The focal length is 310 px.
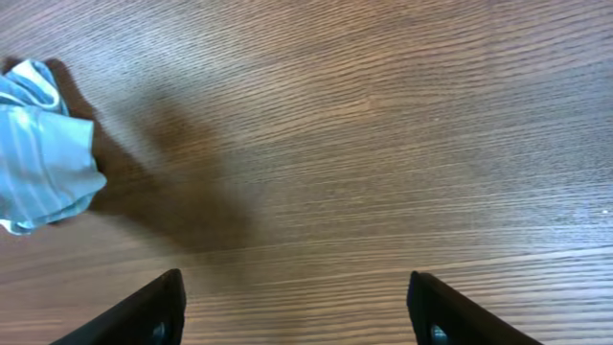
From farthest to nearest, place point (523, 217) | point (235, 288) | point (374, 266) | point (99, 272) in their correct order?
point (99, 272)
point (235, 288)
point (374, 266)
point (523, 217)

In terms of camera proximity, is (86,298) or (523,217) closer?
(523,217)

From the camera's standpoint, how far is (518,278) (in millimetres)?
221

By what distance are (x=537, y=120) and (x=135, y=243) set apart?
33.2cm

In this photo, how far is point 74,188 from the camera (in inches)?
9.81

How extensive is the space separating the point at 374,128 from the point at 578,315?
0.650ft

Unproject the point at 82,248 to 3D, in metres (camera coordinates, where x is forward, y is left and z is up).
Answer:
(0.305, 0.219, -0.076)

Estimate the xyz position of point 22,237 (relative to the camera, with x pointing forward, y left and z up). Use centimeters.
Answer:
(31.8, 29.1, -6.8)

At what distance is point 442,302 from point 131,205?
0.27m

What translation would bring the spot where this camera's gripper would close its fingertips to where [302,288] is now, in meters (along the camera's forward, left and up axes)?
(0.169, 0.001, -0.065)

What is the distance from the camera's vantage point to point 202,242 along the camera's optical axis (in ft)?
0.89

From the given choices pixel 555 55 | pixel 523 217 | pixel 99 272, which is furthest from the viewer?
pixel 99 272

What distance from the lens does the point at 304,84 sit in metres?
0.21

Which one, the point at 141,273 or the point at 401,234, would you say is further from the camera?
the point at 141,273

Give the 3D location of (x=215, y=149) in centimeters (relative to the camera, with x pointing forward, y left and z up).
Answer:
(24.1, 6.8, 1.7)

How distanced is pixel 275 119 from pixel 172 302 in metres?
0.16

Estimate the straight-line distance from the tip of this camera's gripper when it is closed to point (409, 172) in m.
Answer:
0.14

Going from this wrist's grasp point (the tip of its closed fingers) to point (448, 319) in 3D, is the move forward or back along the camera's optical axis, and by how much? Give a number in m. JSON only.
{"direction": "back", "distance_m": 0.023}

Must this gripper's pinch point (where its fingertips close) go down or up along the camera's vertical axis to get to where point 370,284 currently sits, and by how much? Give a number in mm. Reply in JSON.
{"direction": "down", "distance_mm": 55}

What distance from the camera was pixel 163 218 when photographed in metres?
0.27

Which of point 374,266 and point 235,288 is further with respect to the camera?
point 235,288

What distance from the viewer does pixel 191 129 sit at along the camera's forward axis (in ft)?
0.79

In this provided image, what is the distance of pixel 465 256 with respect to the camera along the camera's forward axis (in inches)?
8.83

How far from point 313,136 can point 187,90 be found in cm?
10.1

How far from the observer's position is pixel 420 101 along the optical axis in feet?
0.66

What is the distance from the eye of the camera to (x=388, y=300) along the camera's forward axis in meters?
0.25

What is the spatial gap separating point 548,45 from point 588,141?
0.06 meters
